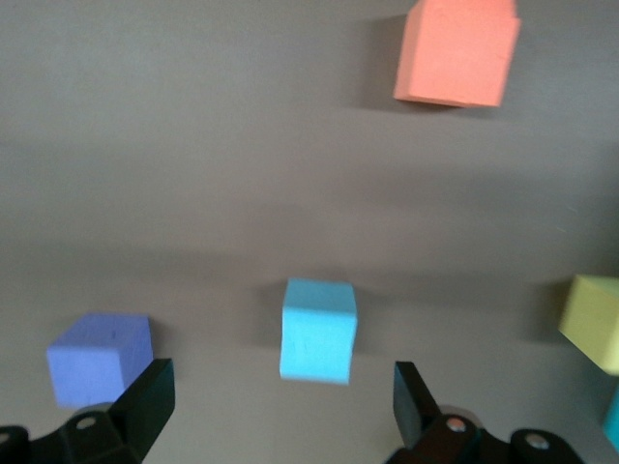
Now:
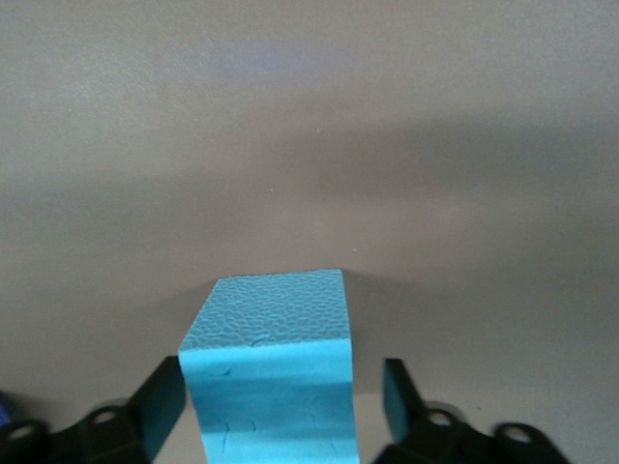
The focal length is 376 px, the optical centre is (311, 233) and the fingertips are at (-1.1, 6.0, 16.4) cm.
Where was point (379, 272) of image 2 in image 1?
[370, 286]
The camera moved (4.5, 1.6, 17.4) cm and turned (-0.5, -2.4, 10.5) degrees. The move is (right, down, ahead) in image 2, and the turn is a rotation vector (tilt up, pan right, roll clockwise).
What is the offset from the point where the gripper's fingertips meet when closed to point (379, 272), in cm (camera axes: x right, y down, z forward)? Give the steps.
Same point in image 1: (370, 286)
Lens distortion: small, but the parallax is too slight for a reliable depth
Estimated depth ≈ 17.8 cm
Right of the camera = (x − centre x) × depth ÷ focal length = (379 − 311) × 17.8 ÷ 376 = 3.2 cm
Down from the camera = (y − centre y) × depth ÷ focal length = (272 − 233) × 17.8 ÷ 376 = 1.8 cm
Offset = (right, down, depth) − fingertips = (3.2, 1.8, 17.8) − (-1.1, 6.0, 16.4) = (4.3, -4.2, 1.4) cm
Between the fingers? no
